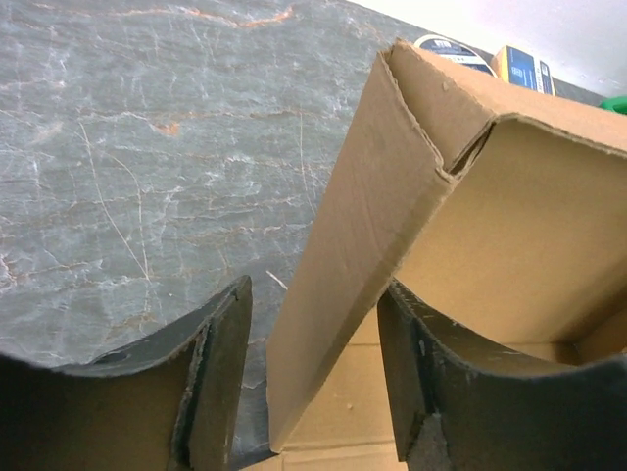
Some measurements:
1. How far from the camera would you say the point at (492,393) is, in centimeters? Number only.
5.3
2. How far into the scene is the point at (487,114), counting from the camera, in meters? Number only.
0.078
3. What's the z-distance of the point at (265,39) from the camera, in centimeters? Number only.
37.4
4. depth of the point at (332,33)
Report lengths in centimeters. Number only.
41.5
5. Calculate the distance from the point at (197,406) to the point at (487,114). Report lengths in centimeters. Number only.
8.7
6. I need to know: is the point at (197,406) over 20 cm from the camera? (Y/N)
N
